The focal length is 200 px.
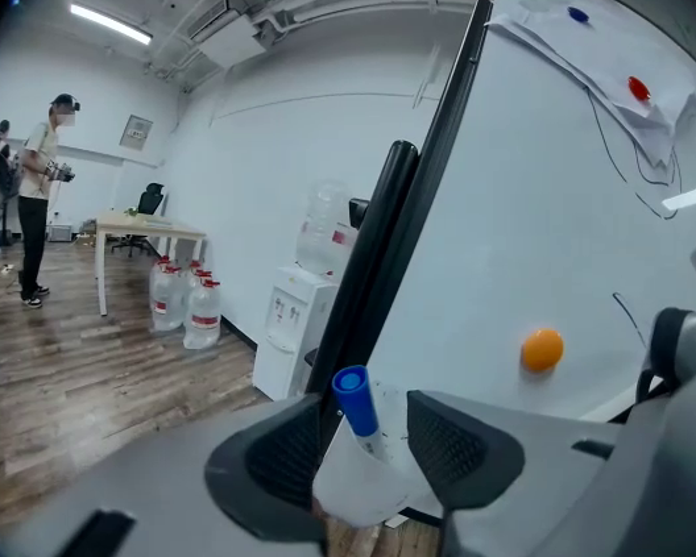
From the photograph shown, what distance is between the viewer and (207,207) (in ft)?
6.071

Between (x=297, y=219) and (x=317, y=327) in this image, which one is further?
(x=297, y=219)

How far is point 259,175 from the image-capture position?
4.987ft

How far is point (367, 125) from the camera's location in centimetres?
114.9

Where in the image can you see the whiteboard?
(558, 225)

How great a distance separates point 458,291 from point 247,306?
1690mm

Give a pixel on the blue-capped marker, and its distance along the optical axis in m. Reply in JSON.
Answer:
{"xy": [355, 398], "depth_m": 0.080}

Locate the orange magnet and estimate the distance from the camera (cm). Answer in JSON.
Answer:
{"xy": [542, 348], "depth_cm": 8.9}

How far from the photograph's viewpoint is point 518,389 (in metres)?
0.100

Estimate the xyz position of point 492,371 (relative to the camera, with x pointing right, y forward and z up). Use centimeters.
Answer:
(10.1, 10.9, -6.4)

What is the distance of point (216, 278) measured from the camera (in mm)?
1734

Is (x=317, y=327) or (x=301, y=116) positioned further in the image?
(x=301, y=116)

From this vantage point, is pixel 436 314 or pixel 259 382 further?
pixel 259 382

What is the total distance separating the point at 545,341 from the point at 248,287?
171.1 centimetres

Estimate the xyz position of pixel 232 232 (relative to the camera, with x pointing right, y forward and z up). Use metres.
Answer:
(-1.013, 1.632, 0.417)

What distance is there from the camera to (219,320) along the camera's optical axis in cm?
145.5

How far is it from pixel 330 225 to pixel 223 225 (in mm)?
1270

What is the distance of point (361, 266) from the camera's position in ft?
0.451

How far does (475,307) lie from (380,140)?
133.4 cm

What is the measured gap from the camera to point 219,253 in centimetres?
171.8
